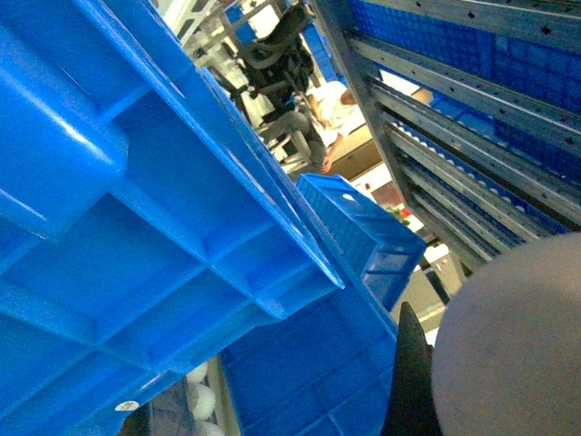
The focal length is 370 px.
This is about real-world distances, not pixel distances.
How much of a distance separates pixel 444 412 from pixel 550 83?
18.19 inches

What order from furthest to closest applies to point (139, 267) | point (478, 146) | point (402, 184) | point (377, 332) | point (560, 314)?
point (402, 184), point (478, 146), point (377, 332), point (139, 267), point (560, 314)

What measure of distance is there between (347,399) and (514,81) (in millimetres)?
429

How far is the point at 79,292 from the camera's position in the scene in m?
0.125

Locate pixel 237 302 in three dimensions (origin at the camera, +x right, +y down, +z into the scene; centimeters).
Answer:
(-2.5, 3.1, 14.8)

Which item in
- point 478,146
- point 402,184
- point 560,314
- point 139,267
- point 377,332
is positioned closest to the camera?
point 560,314

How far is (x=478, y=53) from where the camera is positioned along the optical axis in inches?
19.44

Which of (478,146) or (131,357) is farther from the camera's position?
(478,146)

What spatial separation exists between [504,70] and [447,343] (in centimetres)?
51.0

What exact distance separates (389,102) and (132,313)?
81.9 centimetres

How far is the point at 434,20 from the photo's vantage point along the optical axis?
0.527 meters

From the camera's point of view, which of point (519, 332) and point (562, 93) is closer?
point (519, 332)

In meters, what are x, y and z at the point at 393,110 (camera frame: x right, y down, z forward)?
(0.219, -0.270, 0.847)

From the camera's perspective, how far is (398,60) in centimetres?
67.4

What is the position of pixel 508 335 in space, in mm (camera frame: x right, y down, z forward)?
(36, 19, 63)

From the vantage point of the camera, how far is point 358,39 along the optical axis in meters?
0.784

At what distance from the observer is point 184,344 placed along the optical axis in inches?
6.01

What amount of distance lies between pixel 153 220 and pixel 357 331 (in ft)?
0.986

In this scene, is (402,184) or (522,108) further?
(402,184)

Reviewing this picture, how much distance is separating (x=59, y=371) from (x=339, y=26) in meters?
0.851

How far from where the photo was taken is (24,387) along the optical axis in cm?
13.4

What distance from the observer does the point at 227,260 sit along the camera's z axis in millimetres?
134

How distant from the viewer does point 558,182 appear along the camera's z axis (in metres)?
0.503
